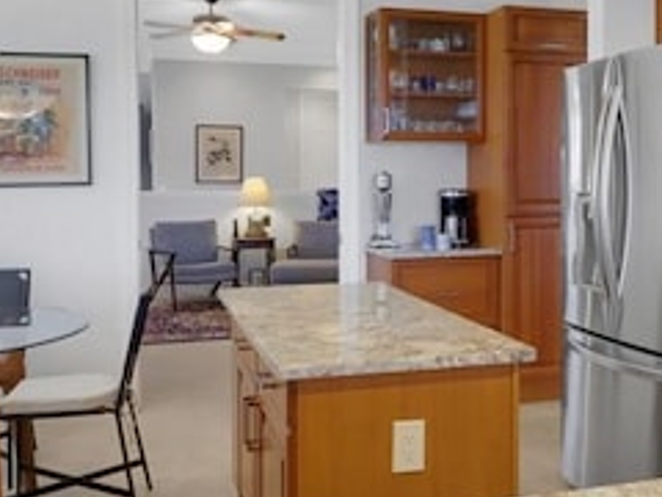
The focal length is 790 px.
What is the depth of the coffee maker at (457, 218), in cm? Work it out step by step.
Edge pixels: (456, 188), (458, 248)
Actual size ≈ 36.5 cm
Size in the image = √((458 − 456)² + (248 − 188)²) = 60 px
Distance from the camera = focal length × actual size / size in the image = 790 × 36.5 / 60 = 480.6 cm
